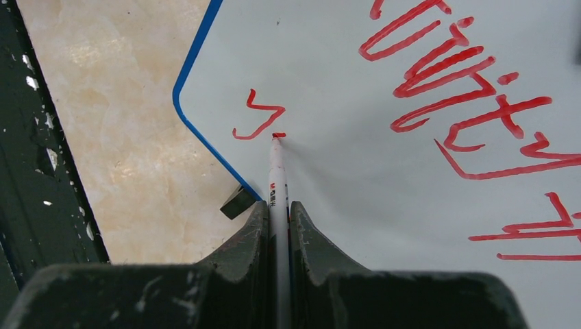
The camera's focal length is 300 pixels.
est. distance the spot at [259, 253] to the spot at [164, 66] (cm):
21.4
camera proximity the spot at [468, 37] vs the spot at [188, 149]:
spot at [468, 37]
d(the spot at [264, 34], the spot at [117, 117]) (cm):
16.0
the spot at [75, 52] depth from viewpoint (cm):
23.4
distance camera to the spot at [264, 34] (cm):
14.7
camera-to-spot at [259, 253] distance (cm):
8.2
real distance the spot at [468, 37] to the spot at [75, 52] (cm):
27.3
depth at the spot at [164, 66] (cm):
24.2
